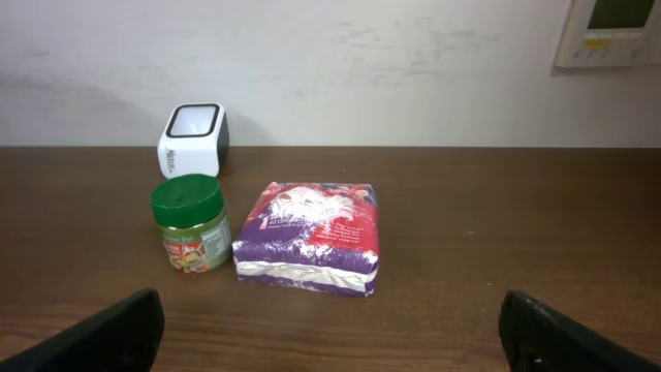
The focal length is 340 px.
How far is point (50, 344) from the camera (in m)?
0.063
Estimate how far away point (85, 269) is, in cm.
35.5
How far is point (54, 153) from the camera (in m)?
0.634
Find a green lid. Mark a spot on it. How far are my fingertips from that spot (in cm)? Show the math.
Where the fingertips would meet: at (326, 307), depth: about 9.5 cm
Green lid: at (187, 197), depth: about 31.2 cm
Forward = object depth - fingertip depth = 31.2 - 9.5 = 21.7 cm
Right of the fingertips: about -13.0 cm
Down from the fingertips: about -2.3 cm
Straight-line distance = sqrt(forward^2 + right^2 + down^2) = sqrt(21.7^2 + (-13.0)^2 + (-2.3)^2) = 25.4 cm
